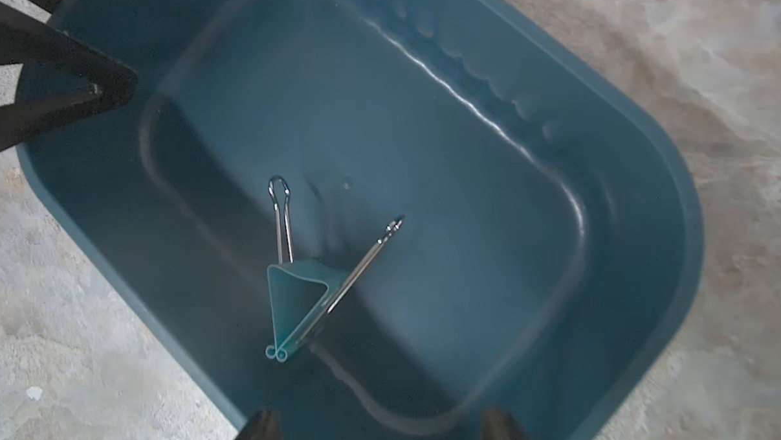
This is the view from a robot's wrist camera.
Measure the sideways offset of the teal clip at (300, 277) from the jaws.
A: left by 3 centimeters
B: right by 3 centimeters
Answer: A
How deep is the teal clip at (300, 277) relative to the fingertips, in the gripper's pointing direction?
A: 7 centimeters
B: 14 centimeters
Answer: A
